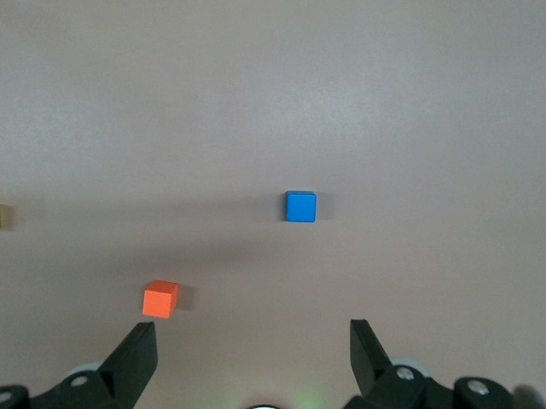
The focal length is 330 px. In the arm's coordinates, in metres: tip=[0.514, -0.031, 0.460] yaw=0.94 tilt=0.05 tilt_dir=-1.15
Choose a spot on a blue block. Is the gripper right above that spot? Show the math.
Blue block: at (300, 202)
Spot straight below the gripper: (273, 198)
Error right in the picture ≈ 0.049 m
Error up in the picture ≈ 0.000 m
Picture right, in the arm's axes = (cos(yaw), sin(yaw)) = (cos(0.94), sin(0.94)) = (0.590, 0.808)
Picture up, in the arm's axes = (-sin(yaw), cos(yaw)) = (-0.808, 0.590)
Move = error right · picture right + error up · picture up = 0.049 · (0.590, 0.808) + 0.000 · (-0.808, 0.590) = (0.029, 0.040) m
Target = tip + move = (0.514, -0.031) + (0.029, 0.040) = (0.543, 0.009) m
Distance to move = √(0.029² + 0.040²) = 0.049 m
Lined up (within 0.02 m)? 0.049 ≥ 0.02, so no
